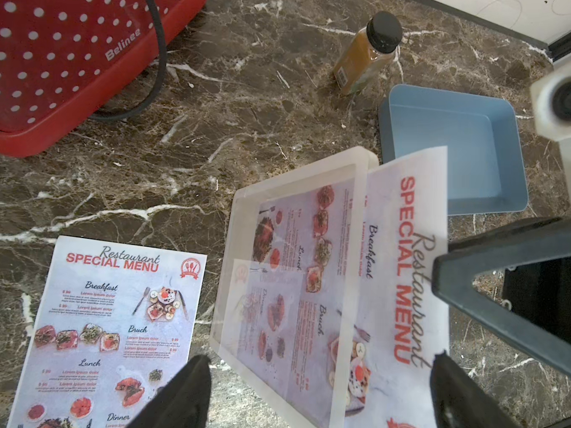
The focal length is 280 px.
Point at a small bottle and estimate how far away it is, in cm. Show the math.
Position in the image: (369, 53)
Edges: (353, 39), (381, 68)
Span in pixels = √((381 − 353)² + (68 − 39)²) = 40 px
Actual span ≈ 4.9 cm
Depth = focal length × actual span / span in pixels = 280 × 4.9 / 40 = 34.3 cm
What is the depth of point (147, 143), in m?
0.319
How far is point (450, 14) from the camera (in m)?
0.537
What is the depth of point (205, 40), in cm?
35.8
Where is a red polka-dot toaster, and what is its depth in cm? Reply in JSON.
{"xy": [38, 39], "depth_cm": 20.2}
